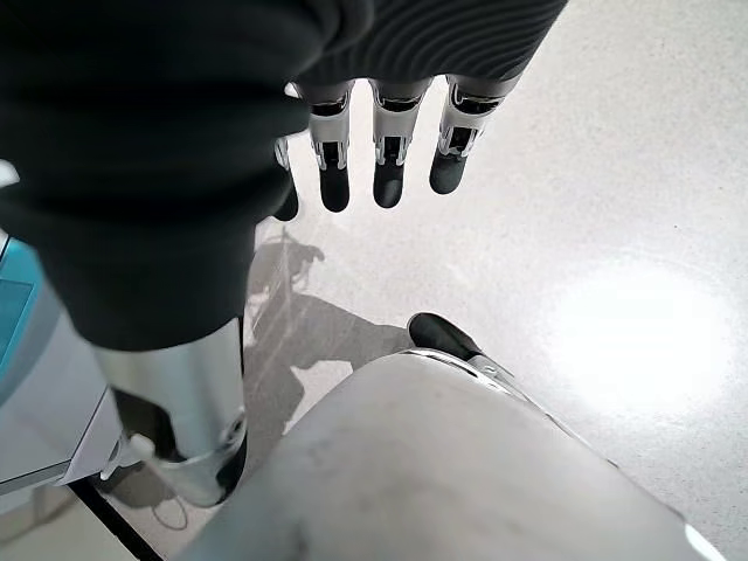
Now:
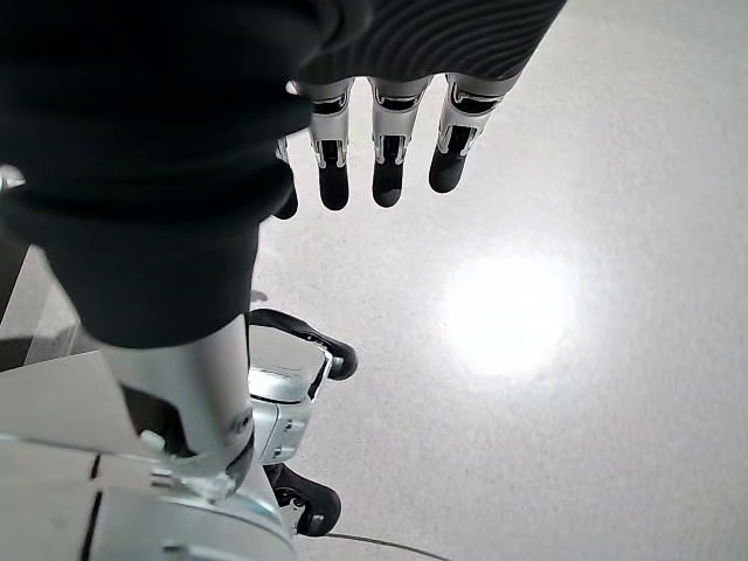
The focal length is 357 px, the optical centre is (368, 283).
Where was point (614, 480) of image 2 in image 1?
out of view
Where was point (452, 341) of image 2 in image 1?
[624, 398]
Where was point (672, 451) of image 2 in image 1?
out of view
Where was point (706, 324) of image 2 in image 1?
out of view
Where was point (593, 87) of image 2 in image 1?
out of view
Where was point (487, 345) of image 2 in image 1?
[666, 413]
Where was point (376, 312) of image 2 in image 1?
[543, 344]
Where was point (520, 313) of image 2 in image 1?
[718, 390]
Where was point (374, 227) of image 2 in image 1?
[562, 254]
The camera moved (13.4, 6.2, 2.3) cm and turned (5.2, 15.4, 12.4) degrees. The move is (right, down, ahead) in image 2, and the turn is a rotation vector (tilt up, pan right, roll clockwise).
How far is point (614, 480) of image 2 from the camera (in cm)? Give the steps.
Match in image 1: out of view, so can't triangulate
Depth by eye ≈ 58.9 cm
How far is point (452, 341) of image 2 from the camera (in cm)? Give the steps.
Match in image 1: (624, 398)
Lens distortion: small
With the camera's turn undone = (624, 398) rotated by (-5.2, -15.4, -12.4) degrees = (523, 373)
Shift in x = 523 - 452 = 71 px
Pixels from centre = 523 - 368 = 155 px
Depth = (focal length * move right - pixels from centre * move ahead) / shift = (357 * 13.4 - 155 * 2.3) / 71 = (4783.8 - 356.5) / 71 = 4427.3 / 71 = 62.4 cm
